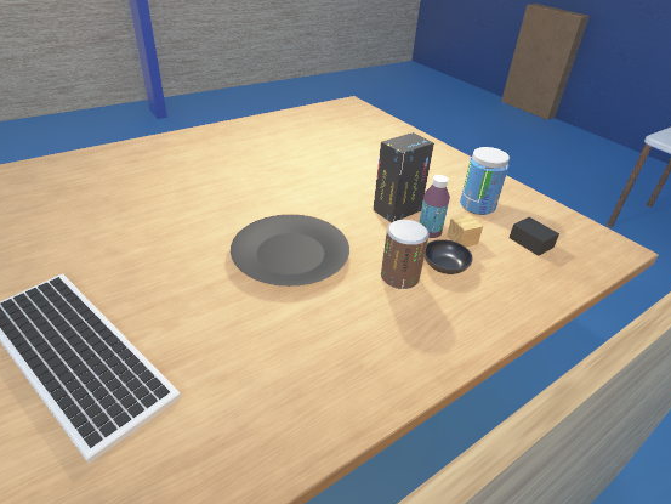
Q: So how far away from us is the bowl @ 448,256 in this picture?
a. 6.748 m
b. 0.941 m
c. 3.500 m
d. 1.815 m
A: b
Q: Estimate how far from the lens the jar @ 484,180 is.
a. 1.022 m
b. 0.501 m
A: a
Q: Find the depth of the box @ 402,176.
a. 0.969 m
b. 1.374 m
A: a
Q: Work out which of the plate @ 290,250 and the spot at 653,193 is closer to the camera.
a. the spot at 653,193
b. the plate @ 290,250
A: b
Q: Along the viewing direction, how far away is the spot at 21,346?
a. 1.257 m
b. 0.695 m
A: b
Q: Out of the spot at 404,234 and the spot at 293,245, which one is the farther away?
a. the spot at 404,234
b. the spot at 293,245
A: b
